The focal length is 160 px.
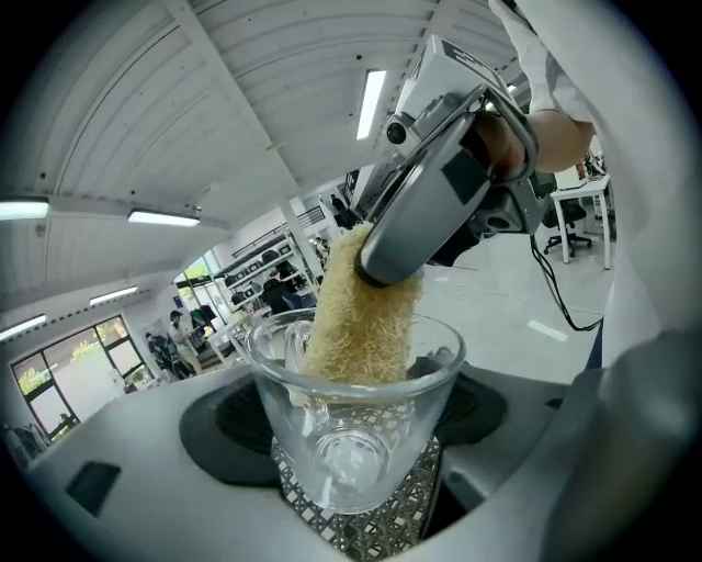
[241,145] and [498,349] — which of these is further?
[241,145]

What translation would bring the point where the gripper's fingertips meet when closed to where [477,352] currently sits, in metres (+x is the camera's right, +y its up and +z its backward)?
(0.943, -0.500, -0.922)

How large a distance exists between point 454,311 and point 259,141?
322.3 centimetres

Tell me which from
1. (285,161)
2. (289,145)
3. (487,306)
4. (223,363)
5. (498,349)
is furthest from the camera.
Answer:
(223,363)

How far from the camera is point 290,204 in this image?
3.420 metres

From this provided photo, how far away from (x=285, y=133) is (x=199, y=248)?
337.2 centimetres

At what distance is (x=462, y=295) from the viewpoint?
1778mm

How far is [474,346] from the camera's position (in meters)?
1.101

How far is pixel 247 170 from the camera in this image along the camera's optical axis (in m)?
2.111

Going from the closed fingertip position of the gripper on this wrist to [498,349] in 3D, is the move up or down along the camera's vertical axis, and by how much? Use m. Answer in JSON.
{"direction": "down", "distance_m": 0.466}

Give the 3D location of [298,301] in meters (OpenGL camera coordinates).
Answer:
(-0.868, -0.337, -2.585)

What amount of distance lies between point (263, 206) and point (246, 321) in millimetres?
2516

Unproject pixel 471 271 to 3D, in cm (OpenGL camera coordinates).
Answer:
(177.3, 13.1, -218.5)

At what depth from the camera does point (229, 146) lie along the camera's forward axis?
1.461 m

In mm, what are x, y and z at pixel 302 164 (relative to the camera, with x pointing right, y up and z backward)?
(-975, 2242, -2742)

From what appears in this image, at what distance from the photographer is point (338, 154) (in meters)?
2.950

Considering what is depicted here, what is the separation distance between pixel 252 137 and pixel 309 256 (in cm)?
245.0

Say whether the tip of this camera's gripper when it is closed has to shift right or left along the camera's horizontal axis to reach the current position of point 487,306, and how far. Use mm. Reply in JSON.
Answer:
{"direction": "right", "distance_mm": 1342}

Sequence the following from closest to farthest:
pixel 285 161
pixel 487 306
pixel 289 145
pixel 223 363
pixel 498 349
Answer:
pixel 498 349, pixel 487 306, pixel 289 145, pixel 285 161, pixel 223 363

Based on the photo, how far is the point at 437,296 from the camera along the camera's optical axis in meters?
2.034

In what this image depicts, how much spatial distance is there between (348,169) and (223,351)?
5.360 meters

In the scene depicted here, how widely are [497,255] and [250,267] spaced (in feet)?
14.994

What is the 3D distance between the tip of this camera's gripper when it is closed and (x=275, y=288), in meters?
3.155

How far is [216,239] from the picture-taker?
333.3cm

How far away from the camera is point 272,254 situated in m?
3.126

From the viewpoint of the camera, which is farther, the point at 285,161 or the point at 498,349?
the point at 285,161
